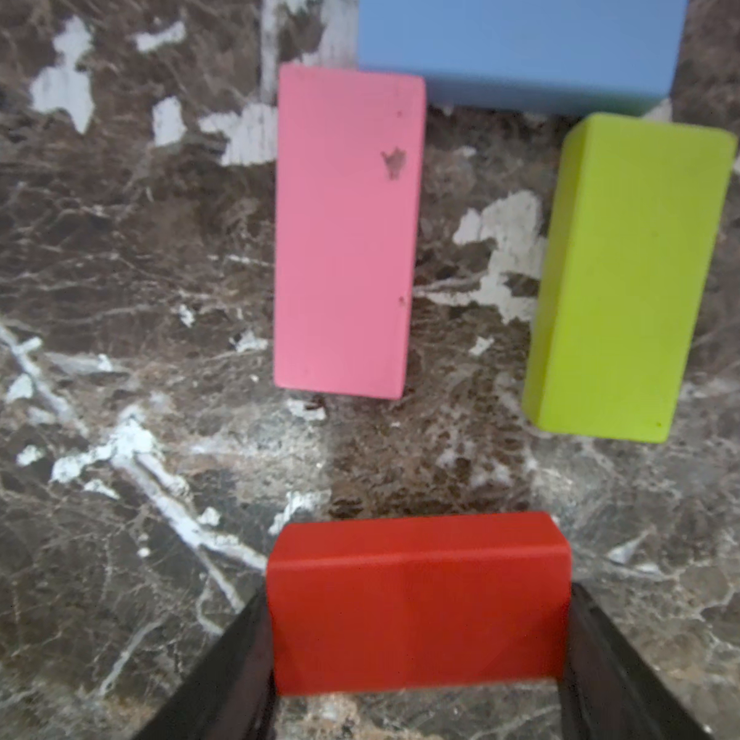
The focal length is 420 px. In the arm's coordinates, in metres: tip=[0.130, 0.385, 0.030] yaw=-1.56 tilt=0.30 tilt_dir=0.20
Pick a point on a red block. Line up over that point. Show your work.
Red block: at (420, 602)
Spot straight below the gripper: (421, 608)
Gap right in the image ≈ 0.000 m
Gap up in the image ≈ 0.008 m
Image right, in the arm's axes = (cos(yaw), sin(yaw)) = (cos(-1.56), sin(-1.56)) = (0.011, -1.000)
Image up, in the arm's axes = (-sin(yaw), cos(yaw)) = (1.000, 0.011)
Move = gap right * image right + gap up * image up = 0.000 * (0.011, -1.000) + 0.008 * (1.000, 0.011) = (0.008, 0.000) m
New position = tip + move = (0.130, 0.385) + (0.008, 0.000) = (0.138, 0.385) m
Length of the move = sqrt(0.008^2 + 0.000^2) = 0.008 m
Already lined up (within 0.02 m)? 0.008 < 0.02, so yes
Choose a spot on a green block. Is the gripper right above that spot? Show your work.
Green block: at (642, 173)
Spot straight below the gripper: (421, 608)
Gap right in the image ≈ 0.042 m
Gap up in the image ≈ 0.089 m
Image right, in the arm's axes = (cos(yaw), sin(yaw)) = (cos(-1.56), sin(-1.56)) = (0.011, -1.000)
Image up, in the arm's axes = (-sin(yaw), cos(yaw)) = (1.000, 0.011)
Move = gap right * image right + gap up * image up = 0.042 * (0.011, -1.000) + 0.089 * (1.000, 0.011) = (0.089, -0.041) m
New position = tip + move = (0.130, 0.385) + (0.089, -0.041) = (0.219, 0.344) m
Length of the move = sqrt(0.089^2 + (-0.041)^2) = 0.098 m
Lined up (within 0.02 m)? 0.098 >= 0.02, so no
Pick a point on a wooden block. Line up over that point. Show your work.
Wooden block: at (573, 57)
Spot straight below the gripper: (421, 608)
Gap right in the image ≈ 0.027 m
Gap up in the image ≈ 0.108 m
Image right, in the arm's axes = (cos(yaw), sin(yaw)) = (cos(-1.56), sin(-1.56)) = (0.011, -1.000)
Image up, in the arm's axes = (-sin(yaw), cos(yaw)) = (1.000, 0.011)
Move = gap right * image right + gap up * image up = 0.027 * (0.011, -1.000) + 0.108 * (1.000, 0.011) = (0.108, -0.026) m
New position = tip + move = (0.130, 0.385) + (0.108, -0.026) = (0.238, 0.359) m
Length of the move = sqrt(0.108^2 + (-0.026)^2) = 0.111 m
Already lined up (within 0.02 m)? 0.111 >= 0.02, so no
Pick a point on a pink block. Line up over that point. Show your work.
Pink block: at (351, 116)
Spot straight below the gripper: (421, 608)
Gap right in the image ≈ -0.015 m
Gap up in the image ≈ 0.098 m
Image right, in the arm's axes = (cos(yaw), sin(yaw)) = (cos(-1.56), sin(-1.56)) = (0.011, -1.000)
Image up, in the arm's axes = (-sin(yaw), cos(yaw)) = (1.000, 0.011)
Move = gap right * image right + gap up * image up = -0.015 * (0.011, -1.000) + 0.098 * (1.000, 0.011) = (0.098, 0.016) m
New position = tip + move = (0.130, 0.385) + (0.098, 0.016) = (0.228, 0.401) m
Length of the move = sqrt(0.098^2 + 0.016^2) = 0.099 m
Already lined up (within 0.02 m)? 0.099 >= 0.02, so no
